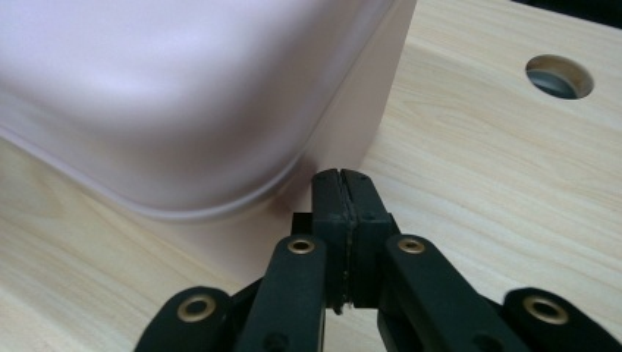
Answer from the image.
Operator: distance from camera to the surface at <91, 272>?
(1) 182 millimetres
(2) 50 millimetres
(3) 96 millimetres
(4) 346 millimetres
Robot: 1
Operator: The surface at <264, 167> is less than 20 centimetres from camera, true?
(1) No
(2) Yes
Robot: 2
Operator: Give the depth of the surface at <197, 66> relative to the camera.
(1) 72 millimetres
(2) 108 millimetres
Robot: 1
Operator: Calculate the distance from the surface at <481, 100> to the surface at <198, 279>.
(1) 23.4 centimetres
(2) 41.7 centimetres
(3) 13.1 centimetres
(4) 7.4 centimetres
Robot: 1
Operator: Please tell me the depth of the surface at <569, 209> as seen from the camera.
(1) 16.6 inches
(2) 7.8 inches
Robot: 2
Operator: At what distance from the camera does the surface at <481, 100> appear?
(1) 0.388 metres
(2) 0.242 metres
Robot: 2
